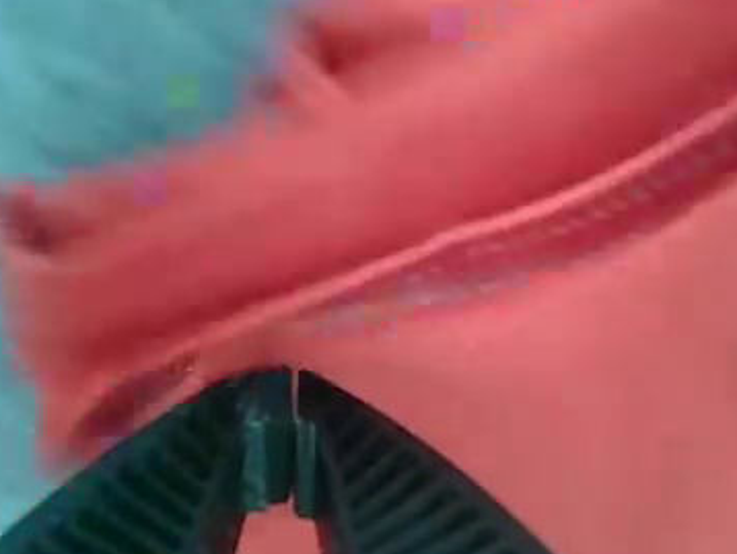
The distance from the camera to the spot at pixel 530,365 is 0.15m.
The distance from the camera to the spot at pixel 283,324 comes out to 0.14m.
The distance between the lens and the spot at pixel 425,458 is 0.11m.
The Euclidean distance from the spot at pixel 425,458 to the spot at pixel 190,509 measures 0.03m.
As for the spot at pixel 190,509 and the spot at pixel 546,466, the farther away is the spot at pixel 546,466.
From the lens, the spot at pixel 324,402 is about 0.13m away.
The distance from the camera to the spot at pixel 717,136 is 0.14m.
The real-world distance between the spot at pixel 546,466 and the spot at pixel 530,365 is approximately 0.02m.
